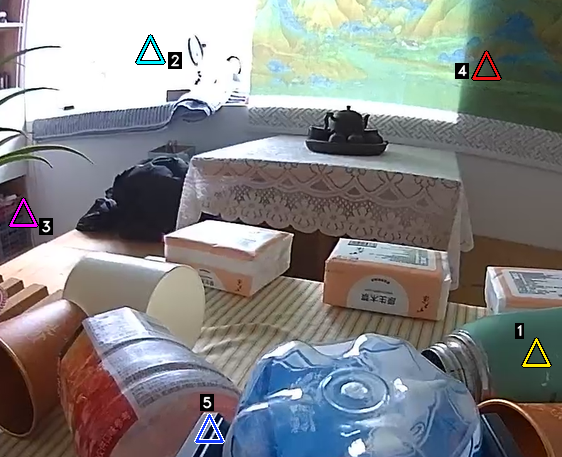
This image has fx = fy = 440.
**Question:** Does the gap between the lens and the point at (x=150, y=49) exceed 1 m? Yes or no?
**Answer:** yes

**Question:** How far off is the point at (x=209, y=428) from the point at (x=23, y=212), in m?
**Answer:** 2.83

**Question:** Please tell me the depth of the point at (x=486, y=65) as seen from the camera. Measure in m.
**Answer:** 1.43

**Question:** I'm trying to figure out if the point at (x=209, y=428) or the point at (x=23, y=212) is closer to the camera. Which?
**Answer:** point at (x=209, y=428)

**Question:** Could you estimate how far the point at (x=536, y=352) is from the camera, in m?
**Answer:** 0.21

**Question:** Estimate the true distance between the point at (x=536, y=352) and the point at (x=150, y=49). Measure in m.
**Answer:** 2.70

